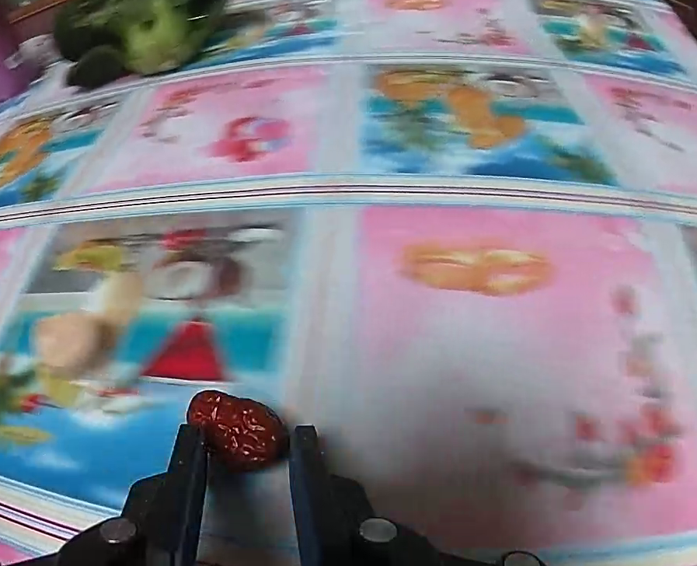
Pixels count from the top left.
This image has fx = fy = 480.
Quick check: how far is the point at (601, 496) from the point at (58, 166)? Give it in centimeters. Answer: 31cm
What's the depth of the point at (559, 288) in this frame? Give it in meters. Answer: 0.16m
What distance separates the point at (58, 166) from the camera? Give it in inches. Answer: 10in
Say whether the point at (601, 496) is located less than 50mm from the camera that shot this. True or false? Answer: false
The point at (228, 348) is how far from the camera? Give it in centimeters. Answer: 15cm
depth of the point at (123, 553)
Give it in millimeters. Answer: 62mm
